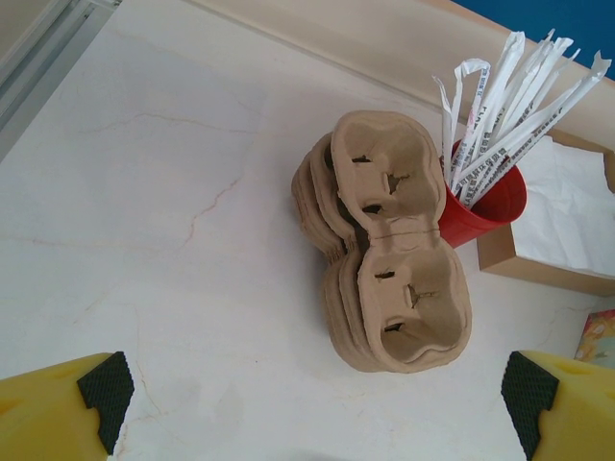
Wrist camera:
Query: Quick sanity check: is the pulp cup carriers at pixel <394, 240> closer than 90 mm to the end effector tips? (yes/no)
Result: No.
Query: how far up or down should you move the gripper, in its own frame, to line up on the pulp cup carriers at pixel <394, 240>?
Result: Down: 67 mm.
